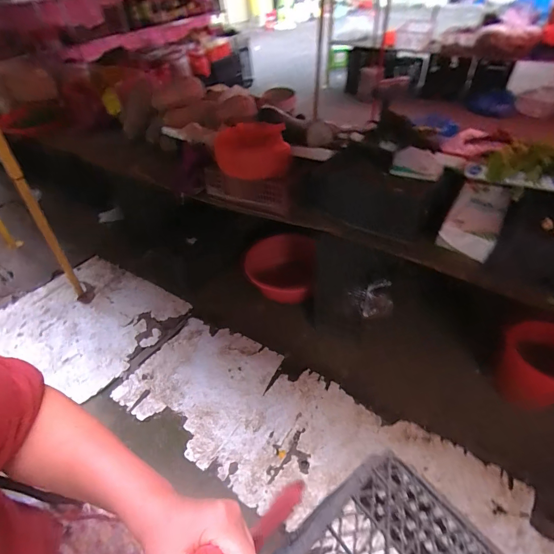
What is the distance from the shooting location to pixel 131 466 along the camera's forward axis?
30.7 cm

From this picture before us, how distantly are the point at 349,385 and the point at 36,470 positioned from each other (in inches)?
49.77

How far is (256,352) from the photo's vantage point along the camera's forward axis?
1528mm

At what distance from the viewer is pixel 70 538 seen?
439 mm

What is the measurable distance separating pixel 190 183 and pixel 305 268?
78.4cm

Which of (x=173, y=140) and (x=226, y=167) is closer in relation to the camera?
(x=226, y=167)

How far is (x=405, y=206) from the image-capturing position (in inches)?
43.06

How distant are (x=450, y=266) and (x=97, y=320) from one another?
1.72 meters

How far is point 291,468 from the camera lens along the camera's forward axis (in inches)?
45.79

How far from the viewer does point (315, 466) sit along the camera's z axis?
3.822ft

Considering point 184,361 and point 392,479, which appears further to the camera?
point 184,361

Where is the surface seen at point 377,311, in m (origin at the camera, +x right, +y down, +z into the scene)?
(0.478, 0.168, 1.572)

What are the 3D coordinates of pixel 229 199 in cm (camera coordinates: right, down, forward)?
(-20.7, -33.3, 144.1)

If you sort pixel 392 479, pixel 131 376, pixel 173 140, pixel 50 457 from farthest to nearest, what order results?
pixel 173 140 → pixel 131 376 → pixel 392 479 → pixel 50 457

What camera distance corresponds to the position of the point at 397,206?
3.619 ft

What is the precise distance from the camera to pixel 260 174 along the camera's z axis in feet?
4.65

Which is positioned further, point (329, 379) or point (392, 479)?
point (329, 379)

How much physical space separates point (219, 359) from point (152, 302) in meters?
0.59

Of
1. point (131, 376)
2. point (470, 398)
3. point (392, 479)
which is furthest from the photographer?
point (131, 376)

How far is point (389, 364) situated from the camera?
1.43 m

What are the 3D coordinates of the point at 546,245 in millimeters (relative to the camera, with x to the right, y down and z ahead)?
(789, -90, 986)

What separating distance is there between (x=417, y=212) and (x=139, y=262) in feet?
5.59

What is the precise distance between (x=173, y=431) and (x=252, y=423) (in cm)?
32.2
